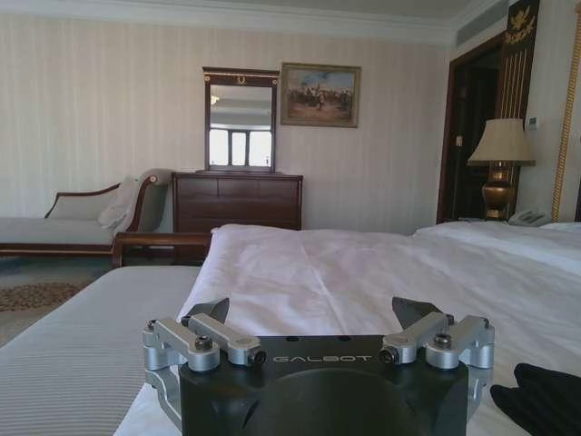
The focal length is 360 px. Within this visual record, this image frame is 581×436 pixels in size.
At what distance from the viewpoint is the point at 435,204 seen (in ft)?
12.80

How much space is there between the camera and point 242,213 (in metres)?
3.20

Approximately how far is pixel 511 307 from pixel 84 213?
11.547ft

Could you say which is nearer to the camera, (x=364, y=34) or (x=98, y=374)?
(x=98, y=374)

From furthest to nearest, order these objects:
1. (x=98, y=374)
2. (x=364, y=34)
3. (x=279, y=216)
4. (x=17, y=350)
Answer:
(x=364, y=34)
(x=279, y=216)
(x=17, y=350)
(x=98, y=374)

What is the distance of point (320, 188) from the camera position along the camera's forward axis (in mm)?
3747

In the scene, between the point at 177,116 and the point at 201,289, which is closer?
the point at 201,289

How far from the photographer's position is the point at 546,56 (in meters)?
2.46

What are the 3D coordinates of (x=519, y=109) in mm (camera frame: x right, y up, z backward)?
(1710, 856, -2678)

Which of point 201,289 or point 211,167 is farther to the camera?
point 211,167

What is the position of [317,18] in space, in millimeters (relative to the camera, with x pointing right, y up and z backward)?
(244, 2015, -3510)

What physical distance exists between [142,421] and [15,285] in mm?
2916

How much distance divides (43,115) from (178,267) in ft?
9.24

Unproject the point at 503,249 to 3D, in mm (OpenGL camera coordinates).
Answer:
(803, -100, -1357)

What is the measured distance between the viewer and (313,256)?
113.4 centimetres

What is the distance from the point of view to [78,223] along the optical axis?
9.878 feet

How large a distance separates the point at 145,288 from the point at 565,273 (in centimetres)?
137.9

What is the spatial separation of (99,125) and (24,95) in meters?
0.70

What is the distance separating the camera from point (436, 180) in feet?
12.69

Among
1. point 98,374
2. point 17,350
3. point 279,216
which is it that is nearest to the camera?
point 98,374

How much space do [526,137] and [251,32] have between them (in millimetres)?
2586

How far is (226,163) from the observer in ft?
11.72

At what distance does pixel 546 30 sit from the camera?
2473mm
